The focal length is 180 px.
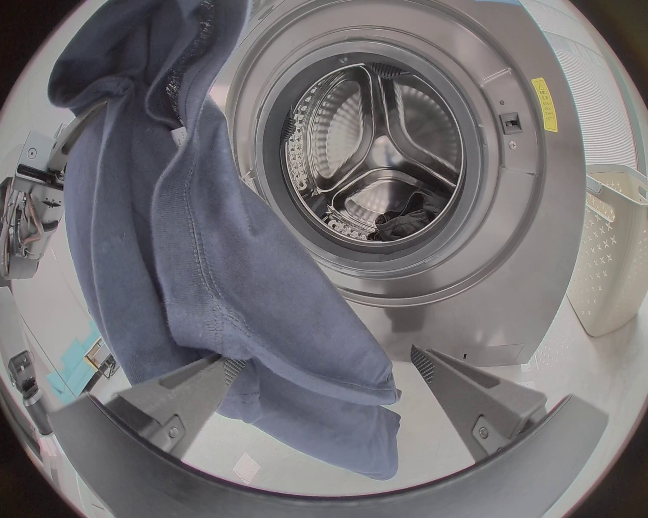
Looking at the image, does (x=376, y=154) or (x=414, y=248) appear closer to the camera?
(x=414, y=248)

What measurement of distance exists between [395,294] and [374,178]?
13.12 inches

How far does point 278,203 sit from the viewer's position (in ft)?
0.976

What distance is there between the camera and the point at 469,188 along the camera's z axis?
14.6 cm

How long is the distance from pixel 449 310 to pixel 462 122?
260 mm

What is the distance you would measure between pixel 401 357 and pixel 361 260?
29.1 cm

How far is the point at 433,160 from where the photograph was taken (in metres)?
0.357

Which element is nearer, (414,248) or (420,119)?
(414,248)

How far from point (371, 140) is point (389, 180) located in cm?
11.5

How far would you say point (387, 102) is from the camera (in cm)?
32.1

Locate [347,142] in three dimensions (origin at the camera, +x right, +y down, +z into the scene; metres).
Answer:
(0.062, -0.317, 0.425)

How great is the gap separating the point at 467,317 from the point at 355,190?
17.09 inches

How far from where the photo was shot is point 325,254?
1.052 ft

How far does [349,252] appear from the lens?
1.080ft

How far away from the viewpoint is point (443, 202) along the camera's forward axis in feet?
0.787

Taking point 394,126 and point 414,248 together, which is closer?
point 414,248

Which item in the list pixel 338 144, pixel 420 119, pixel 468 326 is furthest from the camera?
pixel 338 144

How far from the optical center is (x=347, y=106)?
37.0 cm

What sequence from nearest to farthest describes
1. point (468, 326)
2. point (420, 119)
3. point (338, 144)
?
point (468, 326)
point (420, 119)
point (338, 144)

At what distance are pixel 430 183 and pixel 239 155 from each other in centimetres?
44.5

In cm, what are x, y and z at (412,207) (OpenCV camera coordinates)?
(15.5, -9.0, 28.4)

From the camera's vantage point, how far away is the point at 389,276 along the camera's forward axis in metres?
0.268

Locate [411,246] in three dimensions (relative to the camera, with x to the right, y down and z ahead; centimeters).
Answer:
(14.0, -1.9, 26.5)
